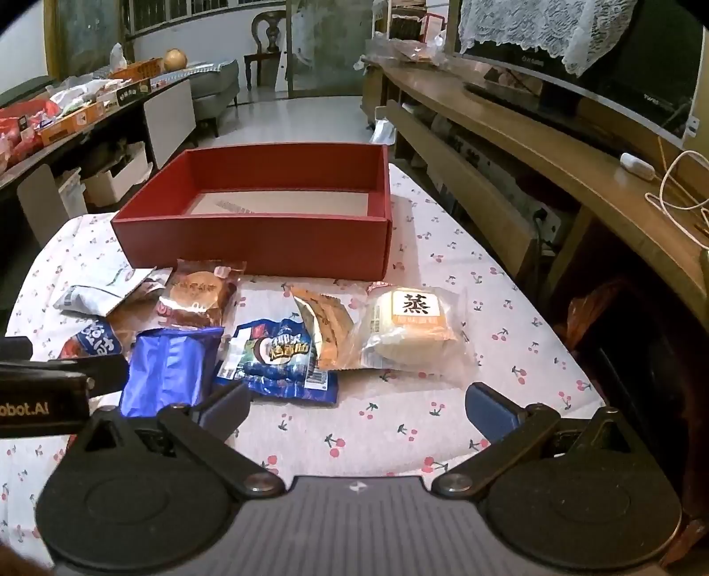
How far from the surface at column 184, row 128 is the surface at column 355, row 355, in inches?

58.4 inches

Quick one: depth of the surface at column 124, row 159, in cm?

76.4 centimeters

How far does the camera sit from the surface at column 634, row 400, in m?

0.254 meters

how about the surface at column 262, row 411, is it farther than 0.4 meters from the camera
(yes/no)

no

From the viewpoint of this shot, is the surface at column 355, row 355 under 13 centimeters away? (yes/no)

no

